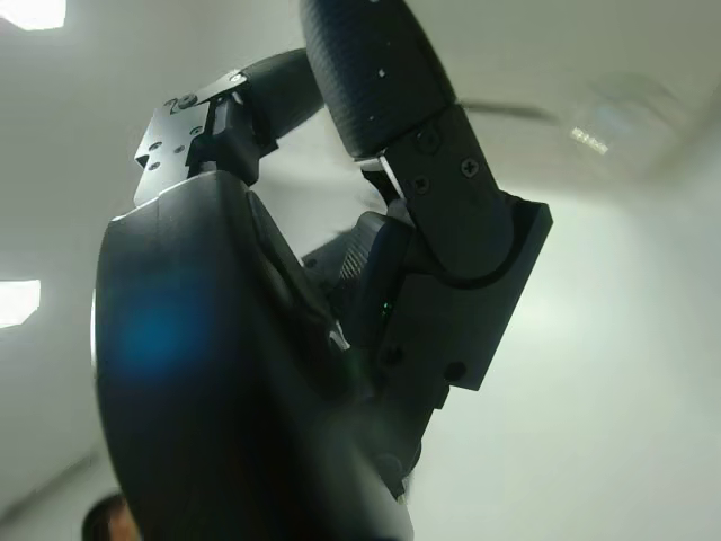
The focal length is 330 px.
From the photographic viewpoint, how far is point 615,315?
20.5 cm

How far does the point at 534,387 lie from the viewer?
0.939 ft

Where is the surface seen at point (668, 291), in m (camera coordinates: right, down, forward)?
(0.163, 0.015, 0.169)

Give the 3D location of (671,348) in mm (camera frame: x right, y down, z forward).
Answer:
(159, 43, 163)

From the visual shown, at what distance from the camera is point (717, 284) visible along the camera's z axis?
14.4 centimetres

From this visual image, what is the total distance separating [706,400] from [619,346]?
5.9cm

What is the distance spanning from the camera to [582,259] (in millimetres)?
244

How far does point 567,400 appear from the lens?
240 millimetres

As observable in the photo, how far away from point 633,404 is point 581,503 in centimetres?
7.8

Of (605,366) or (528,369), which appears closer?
(605,366)

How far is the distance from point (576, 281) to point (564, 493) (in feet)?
0.48

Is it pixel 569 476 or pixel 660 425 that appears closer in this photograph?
pixel 660 425

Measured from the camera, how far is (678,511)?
14.2 centimetres

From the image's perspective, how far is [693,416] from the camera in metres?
0.14

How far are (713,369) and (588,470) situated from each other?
0.11 m

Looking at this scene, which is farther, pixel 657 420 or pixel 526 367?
pixel 526 367

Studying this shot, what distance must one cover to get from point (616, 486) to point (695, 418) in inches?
2.62

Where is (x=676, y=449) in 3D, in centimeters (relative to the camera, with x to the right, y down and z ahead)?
(15.1, 8.7, 15.0)

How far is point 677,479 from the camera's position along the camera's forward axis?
0.481ft

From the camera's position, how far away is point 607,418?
0.20m
